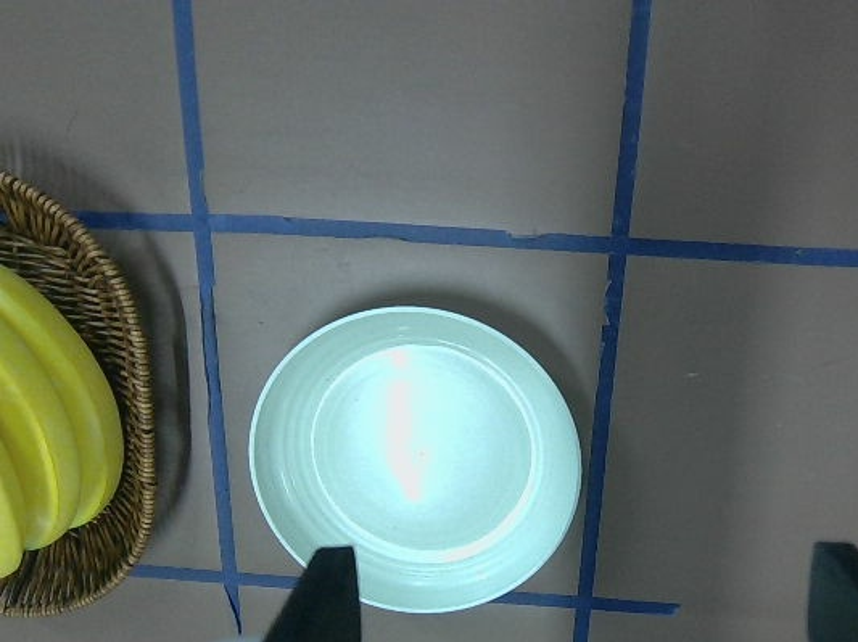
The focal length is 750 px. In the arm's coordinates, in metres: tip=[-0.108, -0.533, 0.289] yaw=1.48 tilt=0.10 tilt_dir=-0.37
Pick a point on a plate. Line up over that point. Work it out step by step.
Plate: at (412, 441)
Spot straight below the gripper: (571, 304)
Gap right in the image ≈ -0.097 m
Gap up in the image ≈ -0.082 m
Image right, in the arm's axes = (cos(yaw), sin(yaw)) = (cos(1.48), sin(1.48)) = (0.091, 0.996)
Image up, in the arm's axes = (-sin(yaw), cos(yaw)) = (-0.996, 0.091)
Move = gap right × image right + gap up × image up = -0.097 × (0.091, 0.996) + (-0.082) × (-0.996, 0.091) = (0.073, -0.104) m
Target = tip + move = (-0.108, -0.533) + (0.073, -0.104) = (-0.035, -0.637) m
Distance to move = √(0.073² + (-0.104)²) = 0.127 m
Lined up to begin with (within 0.02 m)? 0.127 ≥ 0.02, so no
